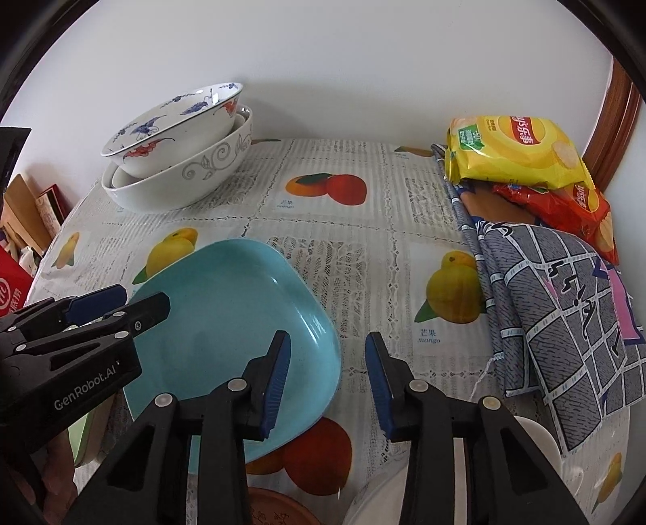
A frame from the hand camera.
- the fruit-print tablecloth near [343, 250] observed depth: 20.1 cm
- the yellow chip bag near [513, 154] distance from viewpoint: 18.3 cm
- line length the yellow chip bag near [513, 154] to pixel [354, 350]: 25.0 cm
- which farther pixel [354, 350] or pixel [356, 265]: pixel [356, 265]
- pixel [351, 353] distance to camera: 15.7 cm
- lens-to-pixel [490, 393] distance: 13.4 cm
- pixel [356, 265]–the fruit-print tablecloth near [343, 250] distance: 1.7 cm
